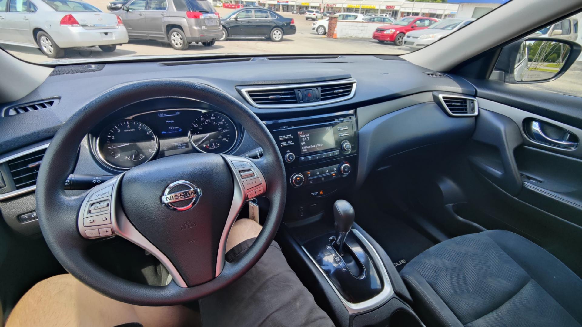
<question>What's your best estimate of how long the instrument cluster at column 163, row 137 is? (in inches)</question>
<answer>Roughly 11.9 inches</answer>
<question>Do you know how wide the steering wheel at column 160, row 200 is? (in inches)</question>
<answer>Roughly 14.3 inches</answer>
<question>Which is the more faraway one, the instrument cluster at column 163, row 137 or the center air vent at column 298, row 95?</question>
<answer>The center air vent</answer>
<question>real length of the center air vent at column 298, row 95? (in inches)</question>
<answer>Roughly 11.1 inches</answer>
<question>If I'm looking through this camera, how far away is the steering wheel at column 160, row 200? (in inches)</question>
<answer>Roughly 23.0 inches</answer>
